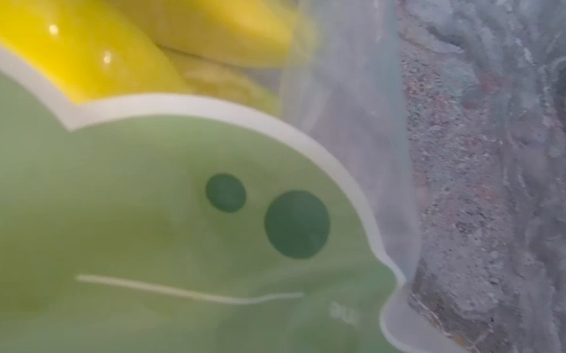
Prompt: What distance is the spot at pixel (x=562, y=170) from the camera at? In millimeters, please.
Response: 202

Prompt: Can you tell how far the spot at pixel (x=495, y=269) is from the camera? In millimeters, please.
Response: 192

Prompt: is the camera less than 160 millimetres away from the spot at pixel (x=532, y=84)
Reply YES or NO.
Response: NO

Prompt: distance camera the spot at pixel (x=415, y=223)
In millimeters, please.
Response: 183

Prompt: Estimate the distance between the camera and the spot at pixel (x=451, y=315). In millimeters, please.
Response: 186

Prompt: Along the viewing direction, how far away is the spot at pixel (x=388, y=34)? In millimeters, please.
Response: 183

